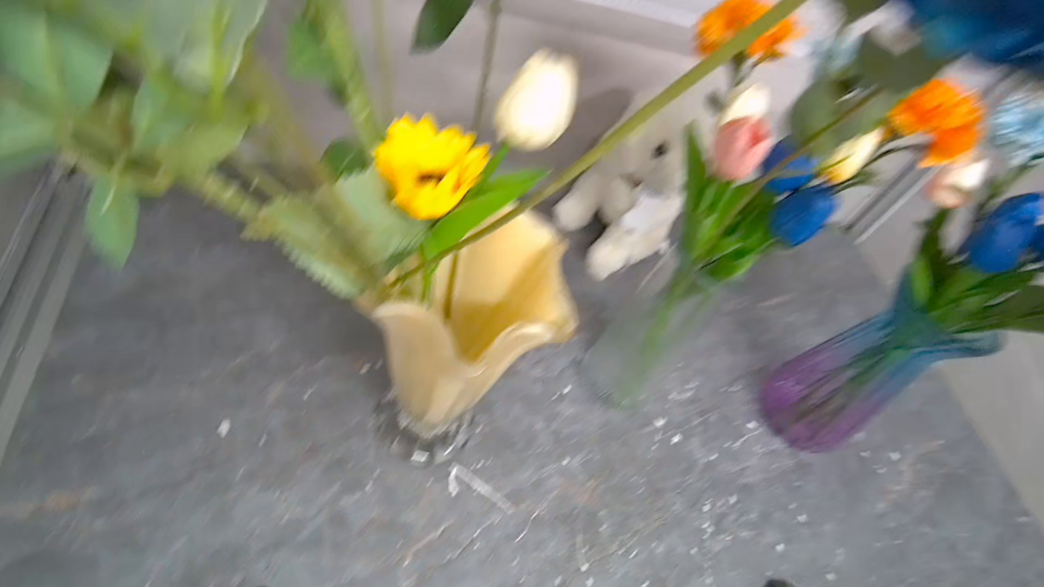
Question: Suppose a caption reads 'the purple vase at pixel (830, 387) appears on the right side of the cream tulip at pixel (538, 102)'. Is the caption in error?
Answer: no

Question: If the robot turns its camera a little to the left, does the purple vase at pixel (830, 387) move toward the middle of the view?
Answer: no

Question: Suppose a depth sensor read the purple vase at pixel (830, 387) as exactly as far away as the cream tulip at pixel (538, 102), and the reading for the cream tulip at pixel (538, 102) was accurate. Was the reading for the purple vase at pixel (830, 387) too low or too high?
Answer: too low

